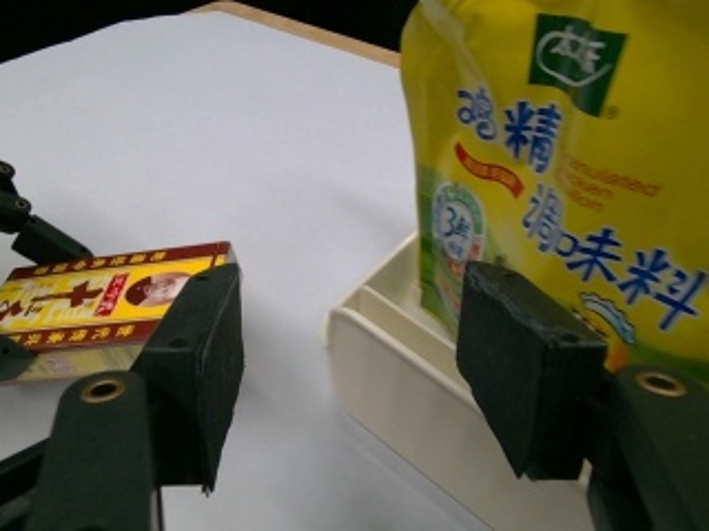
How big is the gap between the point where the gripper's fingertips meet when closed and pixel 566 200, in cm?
7.4

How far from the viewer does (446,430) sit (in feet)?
0.579

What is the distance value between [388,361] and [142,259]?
0.130 meters

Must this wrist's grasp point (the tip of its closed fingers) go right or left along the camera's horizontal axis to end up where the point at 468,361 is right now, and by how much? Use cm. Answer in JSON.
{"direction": "right", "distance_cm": 2.4}

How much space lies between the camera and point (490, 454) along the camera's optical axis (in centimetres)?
16.5

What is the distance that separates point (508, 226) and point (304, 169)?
0.241 meters

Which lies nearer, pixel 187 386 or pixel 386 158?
pixel 187 386

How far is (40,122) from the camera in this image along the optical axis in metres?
0.426

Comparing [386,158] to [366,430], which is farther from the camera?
[386,158]

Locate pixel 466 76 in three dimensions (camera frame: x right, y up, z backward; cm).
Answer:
(3.8, 6.5, -16.8)

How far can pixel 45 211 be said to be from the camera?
340 millimetres

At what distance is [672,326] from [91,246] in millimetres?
324

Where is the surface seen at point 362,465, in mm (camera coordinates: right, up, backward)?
(3, -94, -226)

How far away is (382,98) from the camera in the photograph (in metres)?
0.477

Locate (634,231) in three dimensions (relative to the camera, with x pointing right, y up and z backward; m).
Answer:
(0.072, 0.009, -0.131)

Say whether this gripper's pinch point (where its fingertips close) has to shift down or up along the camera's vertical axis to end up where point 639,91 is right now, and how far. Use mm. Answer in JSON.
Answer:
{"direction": "up", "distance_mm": 47}

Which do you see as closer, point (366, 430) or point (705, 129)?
point (705, 129)

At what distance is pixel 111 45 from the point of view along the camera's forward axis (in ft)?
1.803

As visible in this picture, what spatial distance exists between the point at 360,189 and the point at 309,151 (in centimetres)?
6.6

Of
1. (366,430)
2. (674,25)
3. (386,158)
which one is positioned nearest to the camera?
(674,25)

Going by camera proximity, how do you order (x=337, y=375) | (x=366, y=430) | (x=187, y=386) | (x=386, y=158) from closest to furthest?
(x=187, y=386) → (x=337, y=375) → (x=366, y=430) → (x=386, y=158)

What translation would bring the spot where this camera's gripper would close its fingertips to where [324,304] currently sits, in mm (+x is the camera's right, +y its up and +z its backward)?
(-17, -17, -181)

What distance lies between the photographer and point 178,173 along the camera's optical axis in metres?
0.379

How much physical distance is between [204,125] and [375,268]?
275 mm

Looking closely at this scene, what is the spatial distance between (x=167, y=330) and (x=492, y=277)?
6.1cm

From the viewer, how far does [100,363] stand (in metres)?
0.195

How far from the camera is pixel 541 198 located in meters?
0.160
